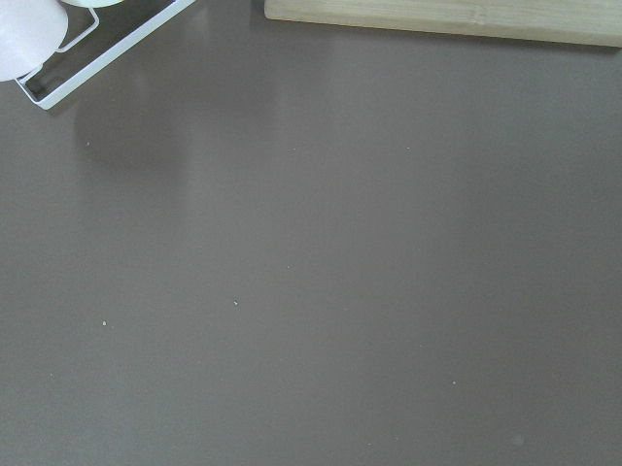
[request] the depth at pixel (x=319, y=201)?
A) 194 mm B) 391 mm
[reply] B) 391 mm
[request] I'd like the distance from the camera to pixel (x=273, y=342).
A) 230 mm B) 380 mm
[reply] B) 380 mm
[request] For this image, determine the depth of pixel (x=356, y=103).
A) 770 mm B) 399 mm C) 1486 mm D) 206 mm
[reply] B) 399 mm
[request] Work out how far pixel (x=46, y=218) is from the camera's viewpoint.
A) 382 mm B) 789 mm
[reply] A) 382 mm
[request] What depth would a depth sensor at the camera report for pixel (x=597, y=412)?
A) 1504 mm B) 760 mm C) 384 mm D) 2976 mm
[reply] C) 384 mm
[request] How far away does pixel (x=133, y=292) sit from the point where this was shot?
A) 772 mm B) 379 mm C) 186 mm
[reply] B) 379 mm
